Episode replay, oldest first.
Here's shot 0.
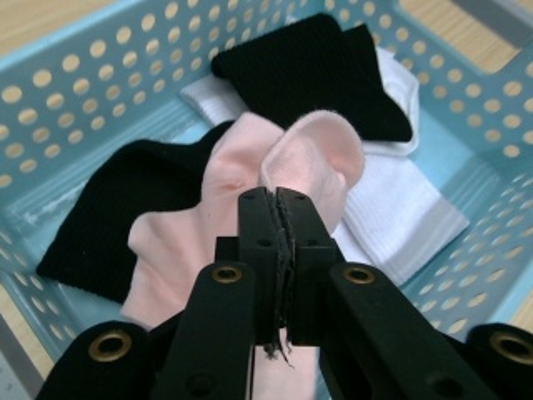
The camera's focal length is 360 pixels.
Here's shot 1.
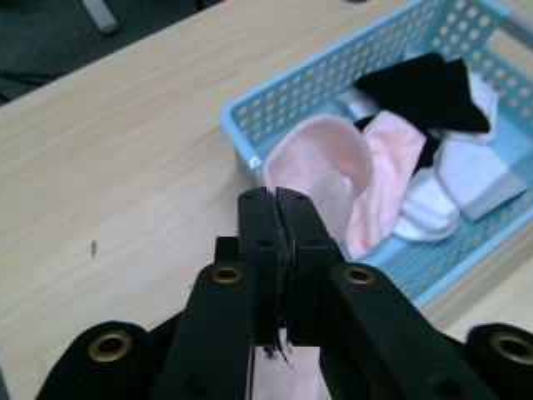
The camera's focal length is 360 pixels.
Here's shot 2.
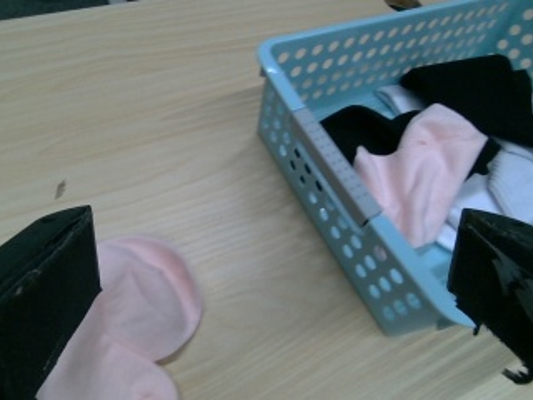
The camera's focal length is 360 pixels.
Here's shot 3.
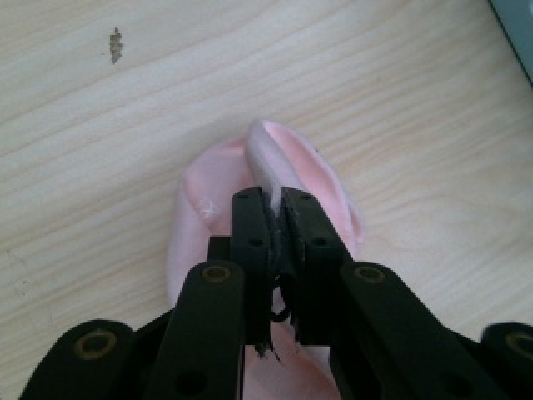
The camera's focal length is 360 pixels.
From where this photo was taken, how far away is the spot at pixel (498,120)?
roughly 7.0 inches
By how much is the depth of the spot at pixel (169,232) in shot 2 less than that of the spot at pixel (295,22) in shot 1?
8.1 inches
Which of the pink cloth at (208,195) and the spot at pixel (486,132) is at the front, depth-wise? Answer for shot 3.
the pink cloth at (208,195)
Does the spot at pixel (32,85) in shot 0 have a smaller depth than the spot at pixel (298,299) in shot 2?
yes
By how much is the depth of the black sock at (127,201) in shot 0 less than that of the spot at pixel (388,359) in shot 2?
1.4 inches
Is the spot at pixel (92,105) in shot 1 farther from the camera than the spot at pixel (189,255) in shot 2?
yes
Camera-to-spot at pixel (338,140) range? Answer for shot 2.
roughly 12.2 inches
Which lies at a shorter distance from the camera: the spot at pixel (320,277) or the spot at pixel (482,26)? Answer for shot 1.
the spot at pixel (320,277)
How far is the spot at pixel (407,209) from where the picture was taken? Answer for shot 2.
roughly 10.8 inches
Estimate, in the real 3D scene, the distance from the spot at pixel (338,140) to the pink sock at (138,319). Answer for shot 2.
roughly 8.2 inches
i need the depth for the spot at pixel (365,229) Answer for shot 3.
roughly 6.6 inches
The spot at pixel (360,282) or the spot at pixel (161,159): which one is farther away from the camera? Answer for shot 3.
the spot at pixel (161,159)
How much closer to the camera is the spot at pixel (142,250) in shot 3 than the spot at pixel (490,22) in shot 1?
8.4 inches
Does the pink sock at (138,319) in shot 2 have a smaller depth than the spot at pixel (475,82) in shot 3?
no
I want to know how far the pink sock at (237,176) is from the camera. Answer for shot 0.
roughly 7.7 inches
